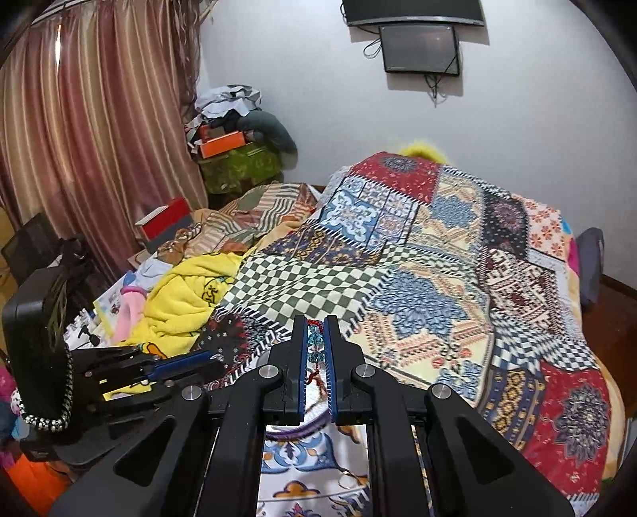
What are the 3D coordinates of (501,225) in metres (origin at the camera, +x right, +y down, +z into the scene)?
(0.468, -0.091, 0.463)

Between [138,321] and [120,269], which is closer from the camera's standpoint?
[138,321]

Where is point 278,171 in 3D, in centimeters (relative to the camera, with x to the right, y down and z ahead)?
(-23.6, -68.2, 173.8)

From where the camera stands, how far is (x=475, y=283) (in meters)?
0.354

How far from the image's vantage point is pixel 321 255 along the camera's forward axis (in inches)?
20.14

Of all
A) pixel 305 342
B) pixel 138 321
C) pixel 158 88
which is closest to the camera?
pixel 305 342

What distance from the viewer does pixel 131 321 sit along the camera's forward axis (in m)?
0.518

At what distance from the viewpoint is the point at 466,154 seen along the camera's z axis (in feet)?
3.373

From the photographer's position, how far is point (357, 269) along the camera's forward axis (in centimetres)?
35.0

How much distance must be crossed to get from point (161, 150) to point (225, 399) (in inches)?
73.84

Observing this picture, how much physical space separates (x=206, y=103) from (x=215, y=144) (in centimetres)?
38.6

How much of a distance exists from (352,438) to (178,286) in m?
0.445

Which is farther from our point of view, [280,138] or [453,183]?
[280,138]

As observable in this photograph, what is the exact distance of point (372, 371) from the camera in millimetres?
77

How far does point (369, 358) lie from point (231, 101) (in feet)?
5.367

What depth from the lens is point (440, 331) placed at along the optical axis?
247 millimetres

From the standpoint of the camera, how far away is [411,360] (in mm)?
233
